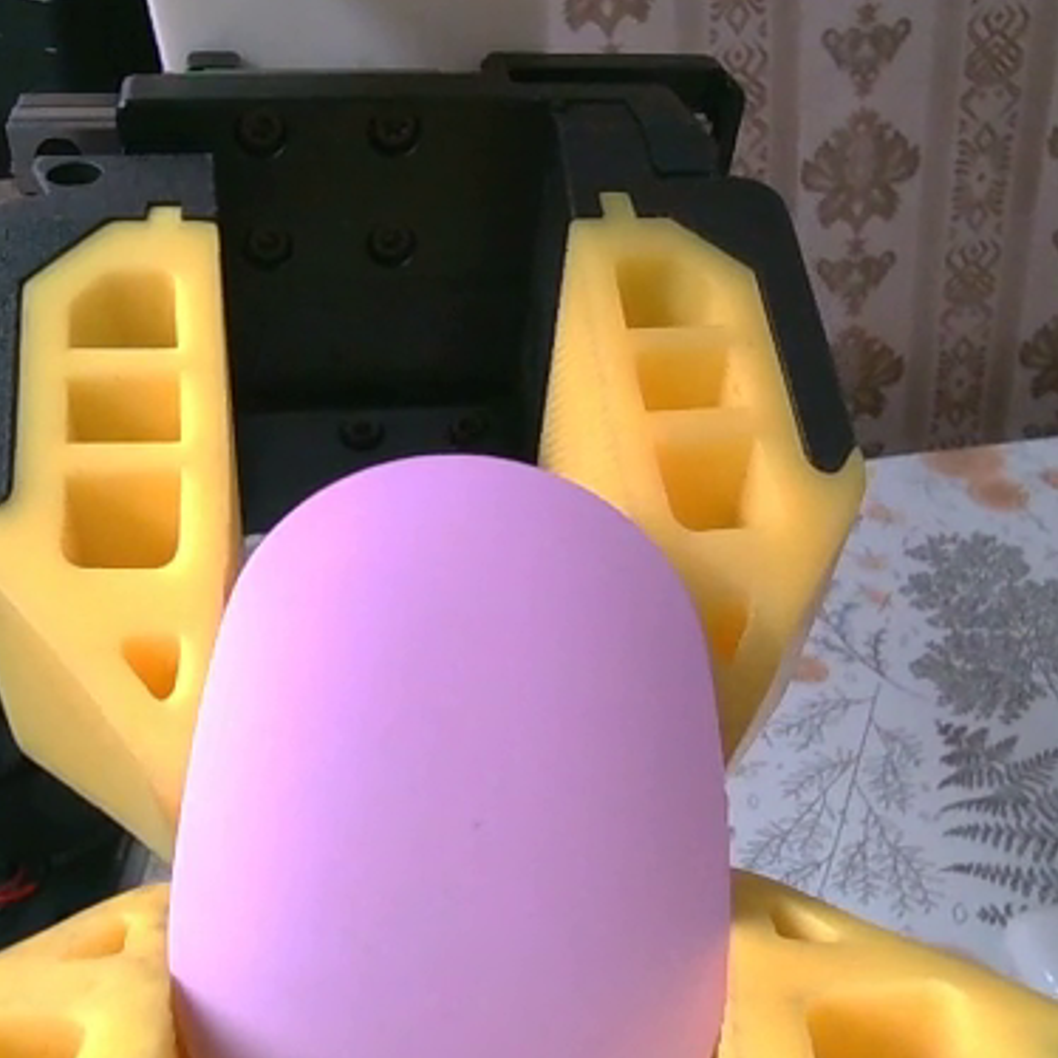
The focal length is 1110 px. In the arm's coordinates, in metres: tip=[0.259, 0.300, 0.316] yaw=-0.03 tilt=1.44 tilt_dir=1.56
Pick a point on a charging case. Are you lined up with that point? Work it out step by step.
Charging case: pixel (462, 850)
Where the gripper would land if lowered vertically: (440, 943)
Gap right in the image: about 0.004 m
Gap up in the image: about -0.008 m (as if seen from straight overhead; perspective puts the point's pixel above the landing spot)
Image right, in the arm's axes = (cos(yaw), sin(yaw)) = (cos(-0.03), sin(-0.03)) = (1.000, -0.030)
Image up, in the arm's axes = (-sin(yaw), cos(yaw)) = (0.030, 1.000)
Move = gap right * image right + gap up * image up = 0.004 * (1.000, -0.030) + (-0.008) * (0.030, 1.000) = (0.004, -0.008) m
New position = tip + move = (0.259, 0.300) + (0.004, -0.008) = (0.263, 0.292) m
Length of the move = sqrt(0.004^2 + (-0.008)^2) = 0.009 m
Lined up (within 0.02 m)? 0.009 < 0.02, so yes
